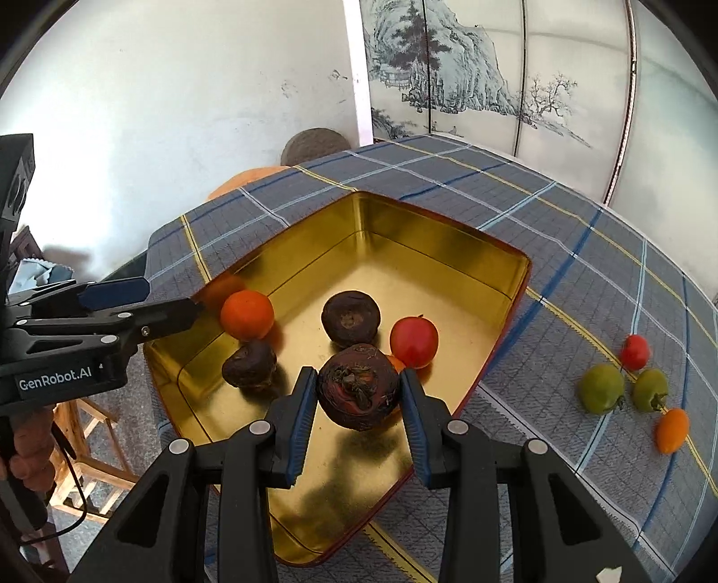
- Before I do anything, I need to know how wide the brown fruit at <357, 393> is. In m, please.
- Approx. 0.034 m.
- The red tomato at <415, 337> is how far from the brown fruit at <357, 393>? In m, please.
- Approx. 0.069 m.
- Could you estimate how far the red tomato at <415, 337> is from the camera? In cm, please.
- Approx. 16.1 cm.
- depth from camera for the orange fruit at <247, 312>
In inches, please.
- Approx. 7.2 in.
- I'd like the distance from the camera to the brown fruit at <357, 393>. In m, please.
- Approx. 0.103 m.
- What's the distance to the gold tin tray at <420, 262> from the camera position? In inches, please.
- Approx. 9.6 in.
